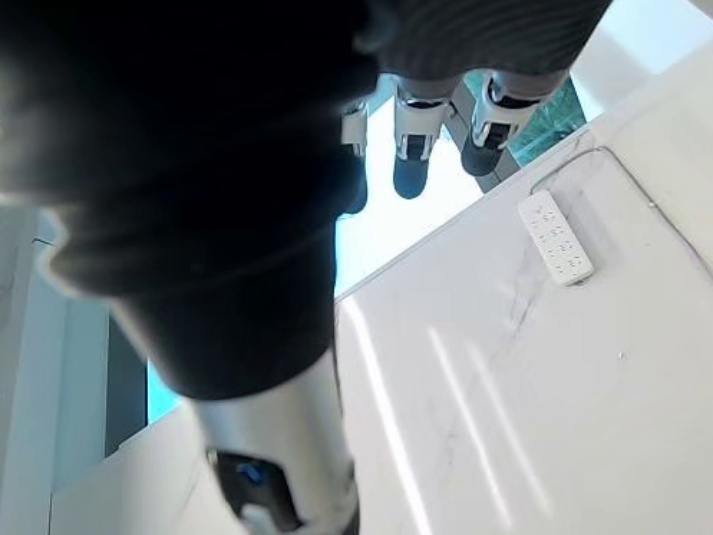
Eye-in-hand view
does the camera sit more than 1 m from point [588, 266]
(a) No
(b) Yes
a
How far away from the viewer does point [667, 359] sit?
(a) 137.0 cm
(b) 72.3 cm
b
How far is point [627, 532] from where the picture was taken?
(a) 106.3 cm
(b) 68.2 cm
b
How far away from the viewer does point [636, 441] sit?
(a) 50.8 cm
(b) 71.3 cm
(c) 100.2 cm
b
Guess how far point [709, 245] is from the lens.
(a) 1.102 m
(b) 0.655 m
b
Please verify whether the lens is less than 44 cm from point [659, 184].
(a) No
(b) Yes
a
